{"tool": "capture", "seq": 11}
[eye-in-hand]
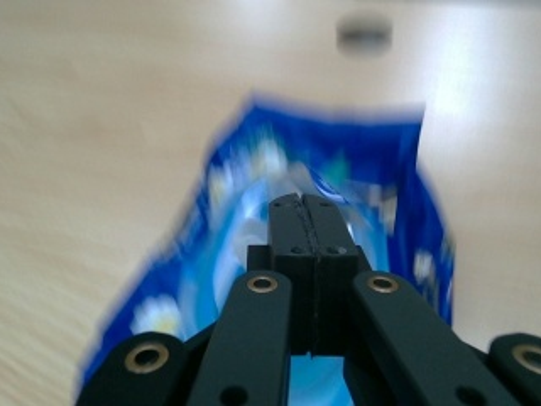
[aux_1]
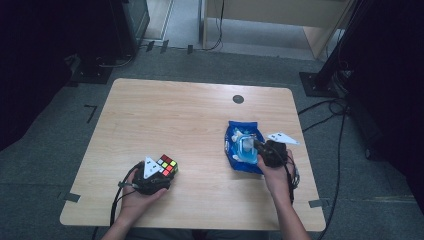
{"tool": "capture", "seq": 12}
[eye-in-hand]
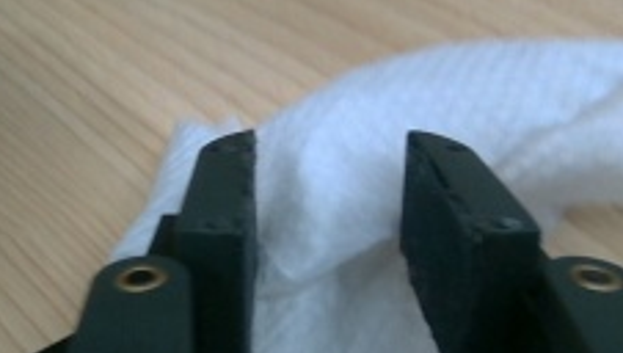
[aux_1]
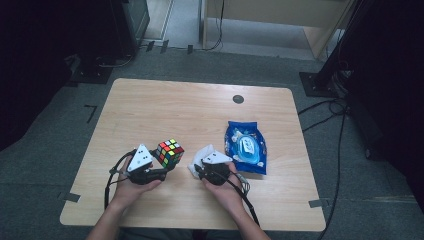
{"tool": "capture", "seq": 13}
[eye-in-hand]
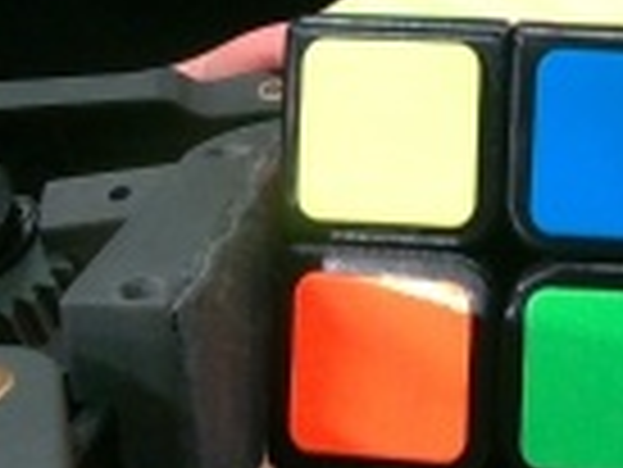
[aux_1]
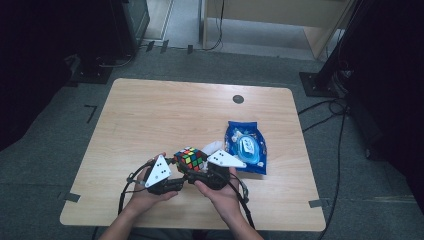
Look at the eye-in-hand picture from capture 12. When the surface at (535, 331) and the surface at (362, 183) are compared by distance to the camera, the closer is the surface at (535, 331).
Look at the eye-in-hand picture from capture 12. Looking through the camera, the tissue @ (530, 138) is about 11cm away.
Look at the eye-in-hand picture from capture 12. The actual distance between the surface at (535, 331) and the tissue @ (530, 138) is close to 5cm.
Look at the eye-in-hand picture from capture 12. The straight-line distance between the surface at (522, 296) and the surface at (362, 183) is 4cm.
